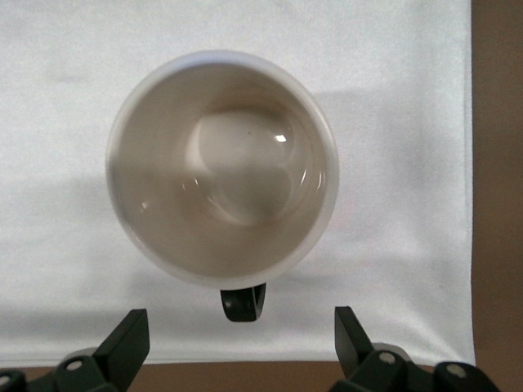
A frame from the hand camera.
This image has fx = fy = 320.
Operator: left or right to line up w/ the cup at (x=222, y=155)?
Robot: Left.
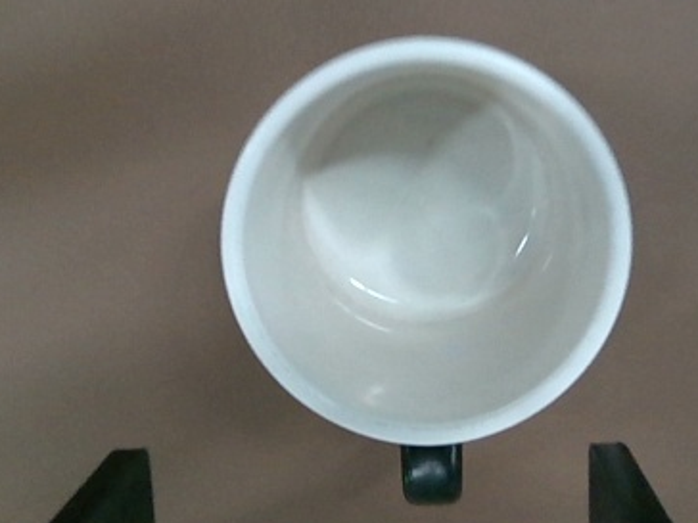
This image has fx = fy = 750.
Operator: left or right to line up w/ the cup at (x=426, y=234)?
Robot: Right.
